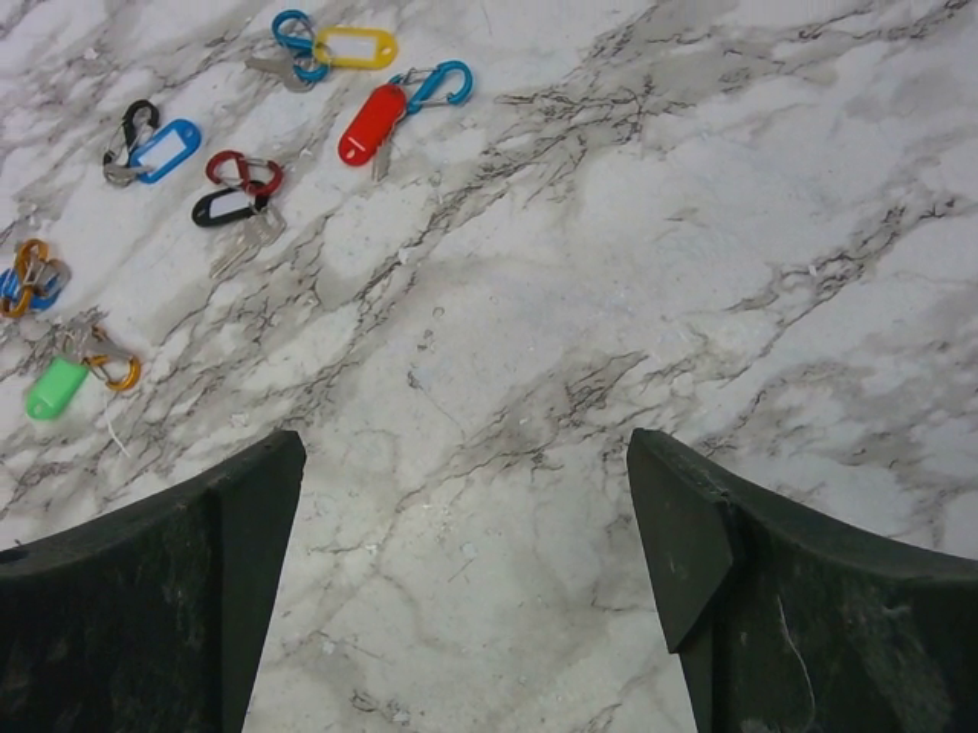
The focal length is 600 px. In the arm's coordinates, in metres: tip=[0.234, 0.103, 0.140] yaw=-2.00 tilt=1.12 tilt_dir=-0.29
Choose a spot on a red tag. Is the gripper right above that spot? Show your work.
Red tag: at (382, 113)
Going straight down, the gripper lands at: (556, 470)
Offset right in the picture: about -0.083 m
Offset up in the picture: about 0.189 m
Picture right, in the arm's axes = (cos(yaw), sin(yaw)) = (cos(-2.00), sin(-2.00)) = (-0.416, -0.909)
Picture up, in the arm's axes = (-sin(yaw), cos(yaw)) = (0.909, -0.416)
Move = offset right * picture right + offset up * picture up = -0.083 * (-0.416, -0.909) + 0.189 * (0.909, -0.416) = (0.206, -0.003) m
Target = tip + move = (0.234, 0.103) + (0.206, -0.003) = (0.440, 0.100) m
Distance to move = sqrt(0.206^2 + (-0.003)^2) = 0.206 m
Lined up (within 0.02 m)? 0.206 >= 0.02, so no
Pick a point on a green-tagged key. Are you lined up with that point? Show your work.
Green-tagged key: at (58, 382)
Going straight down, the gripper lands at: (556, 470)
Offset right in the picture: about -0.287 m
Offset up in the picture: about 0.057 m
Picture right, in the arm's axes = (cos(yaw), sin(yaw)) = (cos(-2.00), sin(-2.00)) = (-0.416, -0.909)
Picture up, in the arm's axes = (-sin(yaw), cos(yaw)) = (0.909, -0.416)
Move = offset right * picture right + offset up * picture up = -0.287 * (-0.416, -0.909) + 0.057 * (0.909, -0.416) = (0.171, 0.237) m
Target = tip + move = (0.234, 0.103) + (0.171, 0.237) = (0.405, 0.340) m
Distance to move = sqrt(0.171^2 + 0.237^2) = 0.292 m
Lined up (within 0.02 m)? 0.292 >= 0.02, so no
